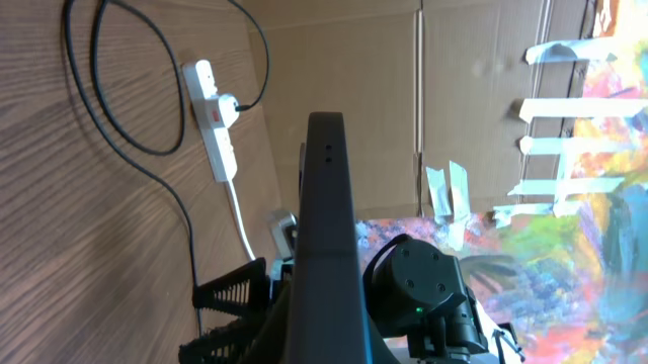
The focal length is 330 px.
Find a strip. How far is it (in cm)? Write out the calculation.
Location: (599, 49)
Edges: (526, 52), (617, 49)
Apparent size = √((617 − 526)² + (52 − 49)²) = 91 px
Real size ≈ 21.7 cm
Distance = focal length × real size ÷ apparent size = 330 × 21.7 ÷ 91 = 78.7 cm
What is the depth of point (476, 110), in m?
0.900
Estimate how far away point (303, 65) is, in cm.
88.0
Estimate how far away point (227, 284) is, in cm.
33.6
